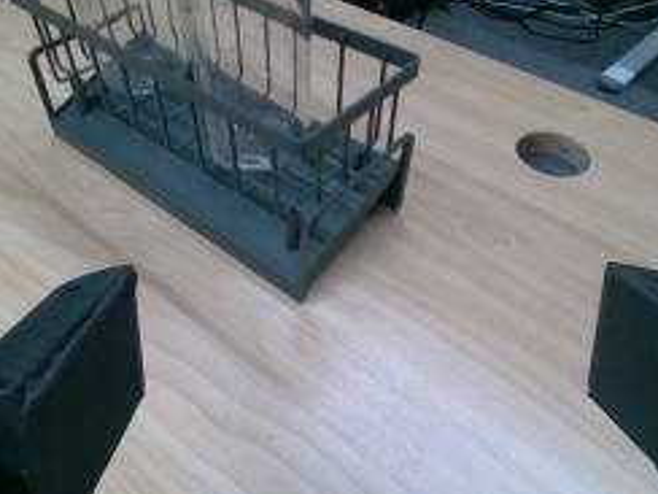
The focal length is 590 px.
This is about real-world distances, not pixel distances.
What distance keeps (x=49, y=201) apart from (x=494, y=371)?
0.277 metres

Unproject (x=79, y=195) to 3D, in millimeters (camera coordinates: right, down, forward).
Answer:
(-156, -32, 362)

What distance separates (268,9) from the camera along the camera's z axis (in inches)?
10.06

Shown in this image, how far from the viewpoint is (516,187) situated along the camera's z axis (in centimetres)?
38.1

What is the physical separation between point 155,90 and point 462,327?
8.99 inches

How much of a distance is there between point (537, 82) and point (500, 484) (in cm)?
33.1

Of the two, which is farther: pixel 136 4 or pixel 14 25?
pixel 14 25

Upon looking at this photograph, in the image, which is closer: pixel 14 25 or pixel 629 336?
pixel 629 336

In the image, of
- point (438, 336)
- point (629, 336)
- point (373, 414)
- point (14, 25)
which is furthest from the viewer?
point (14, 25)

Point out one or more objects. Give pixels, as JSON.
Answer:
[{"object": "dark wire basket", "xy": [144, 144]}]

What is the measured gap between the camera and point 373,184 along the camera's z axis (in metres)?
0.321

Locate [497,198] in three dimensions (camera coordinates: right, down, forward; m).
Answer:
(0.105, -0.030, 0.372)

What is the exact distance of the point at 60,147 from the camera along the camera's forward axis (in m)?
0.393

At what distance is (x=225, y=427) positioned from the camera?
260 millimetres

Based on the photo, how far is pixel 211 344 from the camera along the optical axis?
0.290 meters

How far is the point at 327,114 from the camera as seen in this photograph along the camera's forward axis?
426mm

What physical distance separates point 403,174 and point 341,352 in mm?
110

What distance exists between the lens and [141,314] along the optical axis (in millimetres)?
301
